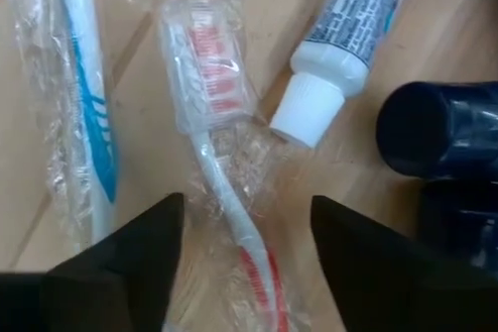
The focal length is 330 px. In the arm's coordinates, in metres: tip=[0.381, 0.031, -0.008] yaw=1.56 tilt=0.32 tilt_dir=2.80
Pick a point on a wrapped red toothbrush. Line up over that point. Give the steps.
Wrapped red toothbrush: at (215, 130)
Where the gripper would land: (245, 204)
Gap right in the picture ≈ -0.010 m
Gap up in the picture ≈ 0.025 m
Picture right, in the arm's axes = (cos(yaw), sin(yaw)) = (cos(1.56), sin(1.56)) = (0.011, 1.000)
Picture up, in the arm's axes = (-sin(yaw), cos(yaw)) = (-1.000, 0.011)
Move = gap right · picture right + gap up · picture up = -0.010 · (0.011, 1.000) + 0.025 · (-1.000, 0.011) = (-0.025, -0.010) m
Goal = tip + move = (0.381, 0.031) + (-0.025, -0.010) = (0.356, 0.021) m
Length of the move = √((-0.025)² + (-0.010)²) = 0.027 m
Lined up before the move (within 0.02 m)? 0.027 ≥ 0.02, so no
